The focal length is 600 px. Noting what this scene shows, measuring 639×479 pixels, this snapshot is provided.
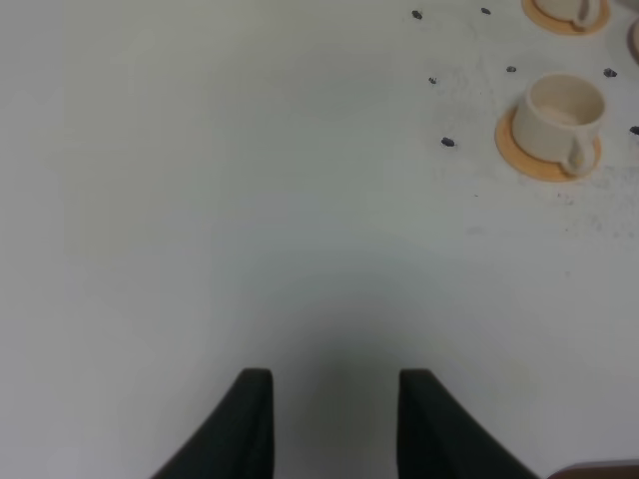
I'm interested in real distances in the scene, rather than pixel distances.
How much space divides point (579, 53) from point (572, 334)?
0.685 feet

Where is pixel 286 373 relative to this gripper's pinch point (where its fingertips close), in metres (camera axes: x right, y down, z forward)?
(-0.020, 0.026, 0.136)

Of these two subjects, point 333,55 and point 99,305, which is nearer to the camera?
point 99,305

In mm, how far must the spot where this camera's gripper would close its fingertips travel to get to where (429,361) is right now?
149

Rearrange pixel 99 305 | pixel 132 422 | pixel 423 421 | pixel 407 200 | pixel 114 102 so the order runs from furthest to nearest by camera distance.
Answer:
1. pixel 114 102
2. pixel 407 200
3. pixel 99 305
4. pixel 132 422
5. pixel 423 421

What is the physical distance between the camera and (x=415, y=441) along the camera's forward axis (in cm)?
10.4

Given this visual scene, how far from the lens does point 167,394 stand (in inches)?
9.94

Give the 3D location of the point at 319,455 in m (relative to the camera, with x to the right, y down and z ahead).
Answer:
(-0.002, 0.084, 0.240)

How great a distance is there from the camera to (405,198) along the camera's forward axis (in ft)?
1.046

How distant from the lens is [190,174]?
12.75 inches

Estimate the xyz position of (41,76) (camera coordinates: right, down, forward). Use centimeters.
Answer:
(-17.0, -10.0, 36.6)

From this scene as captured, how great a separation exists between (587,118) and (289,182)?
16.7cm

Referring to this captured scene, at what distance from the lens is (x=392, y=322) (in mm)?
276

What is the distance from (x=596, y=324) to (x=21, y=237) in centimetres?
27.5

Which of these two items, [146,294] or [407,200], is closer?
[146,294]

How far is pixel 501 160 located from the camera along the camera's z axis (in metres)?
0.337

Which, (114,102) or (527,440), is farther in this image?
(114,102)

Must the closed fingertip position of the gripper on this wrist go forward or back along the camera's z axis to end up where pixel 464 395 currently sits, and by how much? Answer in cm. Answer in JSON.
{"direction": "forward", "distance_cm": 13.3}

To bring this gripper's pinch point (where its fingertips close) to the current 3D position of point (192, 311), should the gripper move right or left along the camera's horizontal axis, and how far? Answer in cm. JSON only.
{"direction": "left", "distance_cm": 6.4}

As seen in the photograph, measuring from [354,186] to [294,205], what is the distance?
0.035 metres

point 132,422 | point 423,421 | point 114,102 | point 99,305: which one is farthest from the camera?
point 114,102

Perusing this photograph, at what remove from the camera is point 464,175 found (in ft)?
1.082

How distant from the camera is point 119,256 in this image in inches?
11.49

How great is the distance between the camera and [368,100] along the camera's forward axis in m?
0.362

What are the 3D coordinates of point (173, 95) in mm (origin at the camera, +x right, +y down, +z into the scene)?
(-90, -87, 359)

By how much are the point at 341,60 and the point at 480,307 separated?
0.187m

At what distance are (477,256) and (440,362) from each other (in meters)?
0.062
